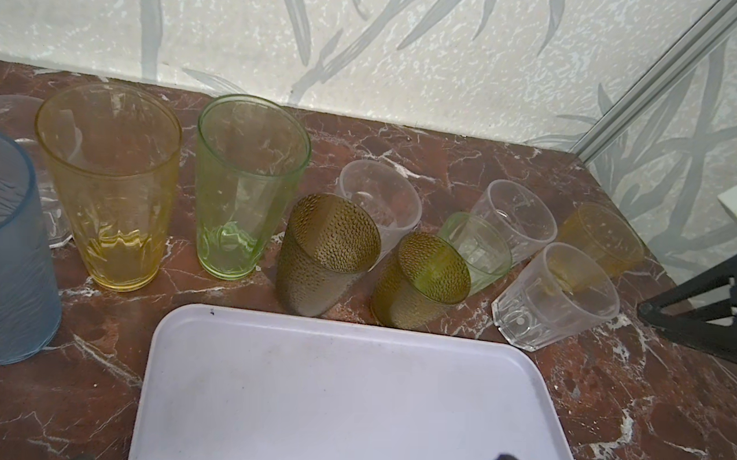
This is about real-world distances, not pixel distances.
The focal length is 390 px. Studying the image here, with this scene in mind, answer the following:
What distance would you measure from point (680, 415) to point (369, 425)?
0.41 metres

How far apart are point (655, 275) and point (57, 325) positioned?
79.6 centimetres

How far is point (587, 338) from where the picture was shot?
1.729 ft

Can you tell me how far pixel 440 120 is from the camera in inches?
28.52

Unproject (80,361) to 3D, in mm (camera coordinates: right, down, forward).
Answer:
(-215, 92, 251)

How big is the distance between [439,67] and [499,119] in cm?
18.3

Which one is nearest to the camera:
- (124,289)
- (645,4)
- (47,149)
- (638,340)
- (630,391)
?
(47,149)

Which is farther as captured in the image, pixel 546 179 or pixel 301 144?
pixel 546 179

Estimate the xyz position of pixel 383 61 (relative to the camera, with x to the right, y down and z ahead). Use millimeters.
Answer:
(15, -231, 606)

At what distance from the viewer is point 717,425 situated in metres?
0.53

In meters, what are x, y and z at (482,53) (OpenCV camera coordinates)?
(0.163, -0.249, 0.656)

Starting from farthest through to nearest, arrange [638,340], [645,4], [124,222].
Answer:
[645,4]
[638,340]
[124,222]

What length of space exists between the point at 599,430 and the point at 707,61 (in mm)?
612

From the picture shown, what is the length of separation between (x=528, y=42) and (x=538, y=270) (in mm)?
399

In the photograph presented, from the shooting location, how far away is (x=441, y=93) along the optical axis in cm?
68.5

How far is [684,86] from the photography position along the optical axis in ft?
2.54

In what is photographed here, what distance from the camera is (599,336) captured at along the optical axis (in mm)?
541

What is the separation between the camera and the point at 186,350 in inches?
11.39

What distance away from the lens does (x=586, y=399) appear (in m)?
0.46

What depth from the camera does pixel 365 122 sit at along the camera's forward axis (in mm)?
608

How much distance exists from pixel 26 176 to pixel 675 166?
2.991 ft

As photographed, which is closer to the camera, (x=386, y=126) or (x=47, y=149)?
(x=47, y=149)

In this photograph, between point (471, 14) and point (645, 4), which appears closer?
point (471, 14)
